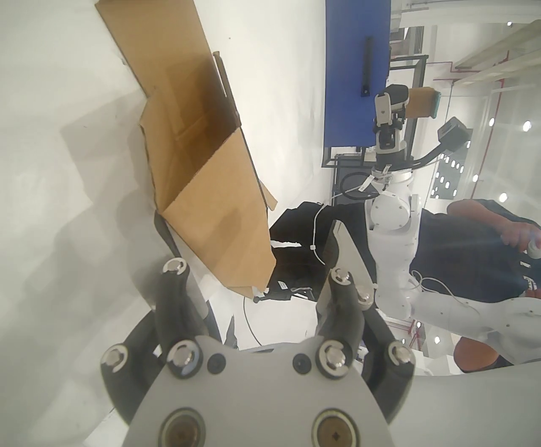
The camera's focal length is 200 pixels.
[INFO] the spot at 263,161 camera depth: 269 mm
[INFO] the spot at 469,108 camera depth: 5328 mm
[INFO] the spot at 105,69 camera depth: 98 mm
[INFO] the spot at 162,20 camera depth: 120 mm
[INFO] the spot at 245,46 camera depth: 203 mm
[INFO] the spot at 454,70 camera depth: 5115 mm
